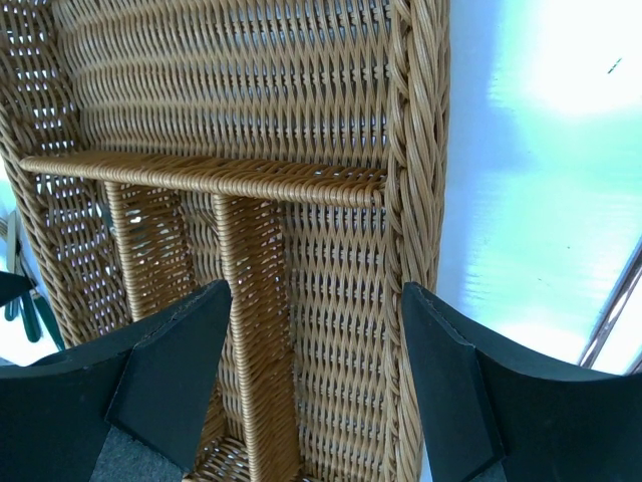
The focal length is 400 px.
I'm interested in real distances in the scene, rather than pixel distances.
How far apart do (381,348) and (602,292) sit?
0.394 feet

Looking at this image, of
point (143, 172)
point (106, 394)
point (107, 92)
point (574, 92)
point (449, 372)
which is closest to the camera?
point (106, 394)

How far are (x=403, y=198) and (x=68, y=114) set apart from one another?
0.891ft

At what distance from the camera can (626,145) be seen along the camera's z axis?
160 mm

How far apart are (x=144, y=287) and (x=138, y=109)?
0.120 metres

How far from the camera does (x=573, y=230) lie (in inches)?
7.11

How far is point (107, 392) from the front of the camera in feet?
0.222

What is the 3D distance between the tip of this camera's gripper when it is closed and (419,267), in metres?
0.042

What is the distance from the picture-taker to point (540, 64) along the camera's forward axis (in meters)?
0.164

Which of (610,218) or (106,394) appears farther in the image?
(610,218)

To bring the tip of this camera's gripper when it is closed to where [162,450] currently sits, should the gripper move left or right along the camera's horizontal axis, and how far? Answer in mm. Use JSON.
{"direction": "left", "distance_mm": 33}

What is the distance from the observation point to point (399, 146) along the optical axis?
0.143 m

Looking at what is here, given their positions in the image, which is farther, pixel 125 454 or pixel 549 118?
pixel 549 118

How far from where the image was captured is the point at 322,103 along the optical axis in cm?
20.6

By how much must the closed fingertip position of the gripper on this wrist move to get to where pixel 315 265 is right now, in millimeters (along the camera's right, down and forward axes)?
(-3, -2, 95)

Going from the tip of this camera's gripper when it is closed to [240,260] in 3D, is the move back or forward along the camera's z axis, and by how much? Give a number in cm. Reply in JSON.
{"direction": "forward", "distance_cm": 6.3}

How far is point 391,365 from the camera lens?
0.177 m

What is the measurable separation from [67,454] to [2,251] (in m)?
0.520

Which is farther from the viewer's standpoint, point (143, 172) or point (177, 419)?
point (143, 172)

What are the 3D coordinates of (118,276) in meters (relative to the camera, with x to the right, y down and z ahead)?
(-0.184, 0.034, 0.341)

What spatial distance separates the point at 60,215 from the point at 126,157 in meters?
0.093

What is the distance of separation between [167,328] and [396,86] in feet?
0.346

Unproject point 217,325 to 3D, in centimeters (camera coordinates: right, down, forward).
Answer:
(-3.8, 2.9, 13.1)

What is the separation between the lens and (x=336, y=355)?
25.9cm

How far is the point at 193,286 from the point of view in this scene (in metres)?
0.299

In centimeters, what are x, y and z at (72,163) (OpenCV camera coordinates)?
(-15.6, -4.6, 23.7)

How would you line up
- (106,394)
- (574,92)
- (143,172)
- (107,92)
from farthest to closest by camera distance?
(107,92)
(143,172)
(574,92)
(106,394)
